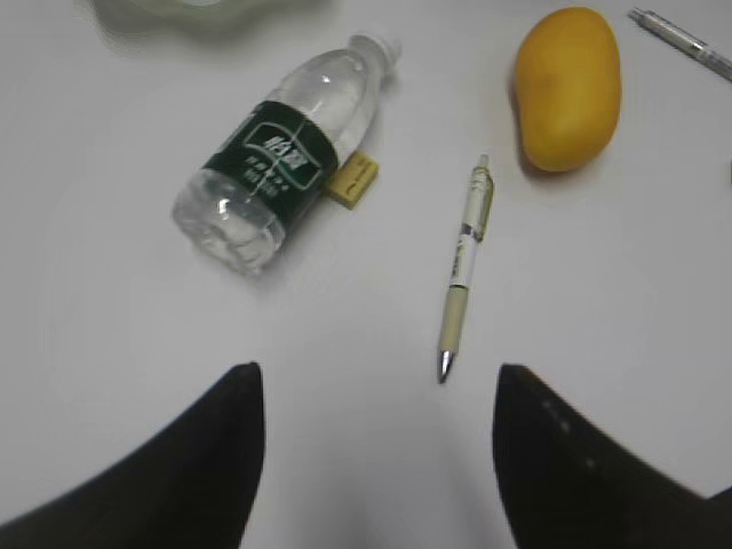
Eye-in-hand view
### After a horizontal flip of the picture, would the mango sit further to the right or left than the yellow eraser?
left

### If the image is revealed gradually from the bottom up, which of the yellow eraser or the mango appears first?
the yellow eraser

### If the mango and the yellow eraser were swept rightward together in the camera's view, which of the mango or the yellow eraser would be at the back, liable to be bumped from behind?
the yellow eraser

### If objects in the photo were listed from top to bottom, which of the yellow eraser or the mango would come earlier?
the mango

